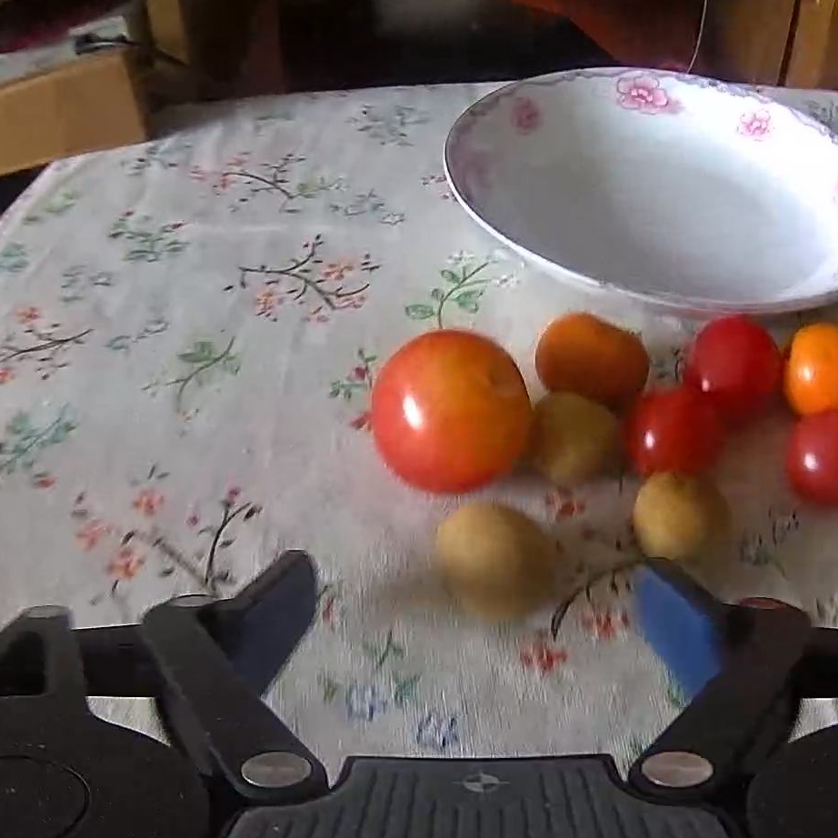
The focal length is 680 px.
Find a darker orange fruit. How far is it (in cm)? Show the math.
Position in the image: (592, 357)
Endpoints: (538, 342), (648, 378)
Span in pixels = sqrt((648 - 538)^2 + (378 - 342)^2) = 116 px
Real span: about 3.4 cm
Depth = focal length * real span / span in pixels = 680 * 3.4 / 116 = 19.9 cm
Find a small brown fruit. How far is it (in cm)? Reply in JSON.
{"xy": [496, 557], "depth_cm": 15.3}
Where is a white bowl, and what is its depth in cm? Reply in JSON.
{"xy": [473, 180], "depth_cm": 24.9}
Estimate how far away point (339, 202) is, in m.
0.29
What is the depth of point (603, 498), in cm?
18.9
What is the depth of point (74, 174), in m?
0.32
